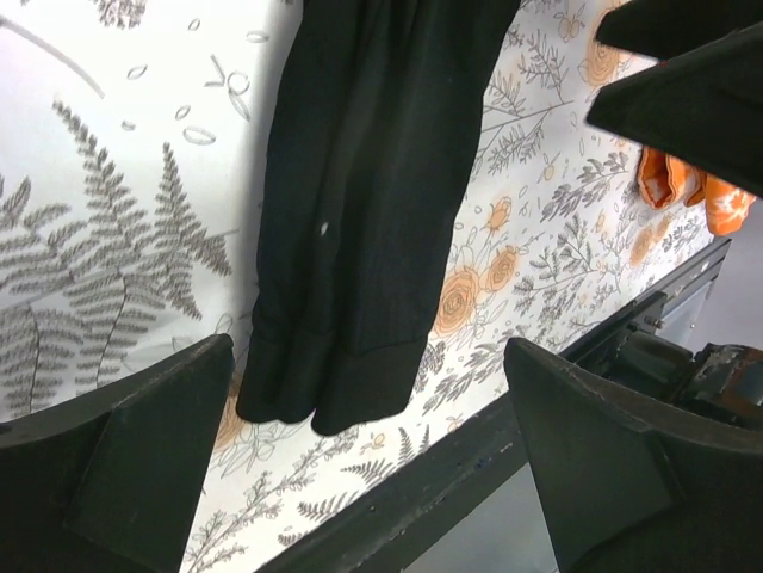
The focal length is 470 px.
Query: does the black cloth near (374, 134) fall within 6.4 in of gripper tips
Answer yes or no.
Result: Yes
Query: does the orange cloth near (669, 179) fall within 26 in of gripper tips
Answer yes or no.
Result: Yes
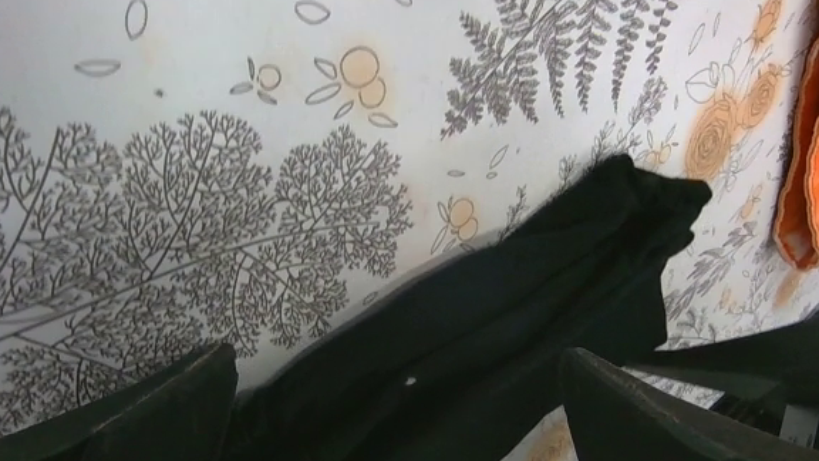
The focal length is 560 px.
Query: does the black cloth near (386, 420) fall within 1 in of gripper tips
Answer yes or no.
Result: No
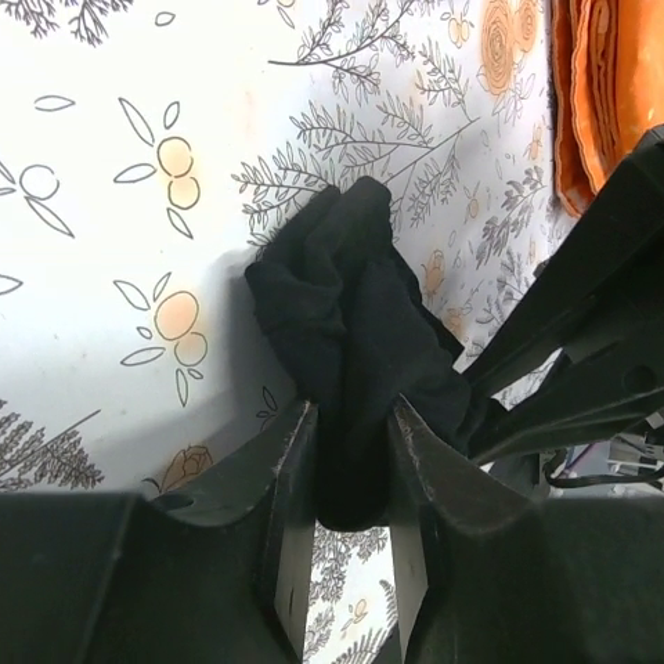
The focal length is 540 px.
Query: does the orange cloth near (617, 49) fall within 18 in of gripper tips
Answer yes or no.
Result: Yes
